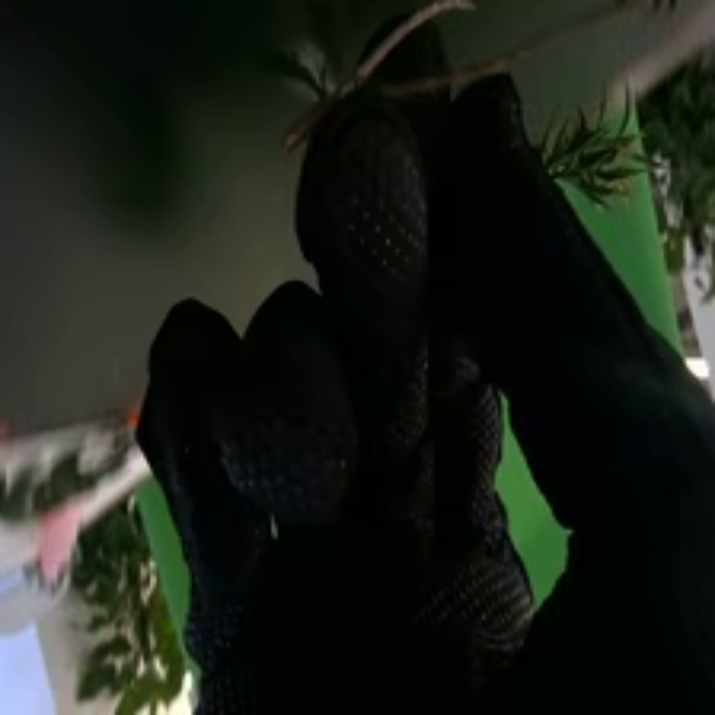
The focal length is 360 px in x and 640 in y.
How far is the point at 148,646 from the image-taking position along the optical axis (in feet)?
8.685

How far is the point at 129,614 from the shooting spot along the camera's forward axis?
2613 millimetres

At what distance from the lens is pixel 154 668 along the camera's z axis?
8.688 ft

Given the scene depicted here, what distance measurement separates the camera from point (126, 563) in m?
2.642

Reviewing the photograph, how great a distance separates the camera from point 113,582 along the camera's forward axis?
2.583 metres

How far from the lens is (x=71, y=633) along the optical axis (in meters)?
2.421

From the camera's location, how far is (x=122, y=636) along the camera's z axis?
2576 mm

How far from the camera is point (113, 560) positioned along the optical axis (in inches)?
102.47

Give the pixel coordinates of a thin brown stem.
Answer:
(371,65)
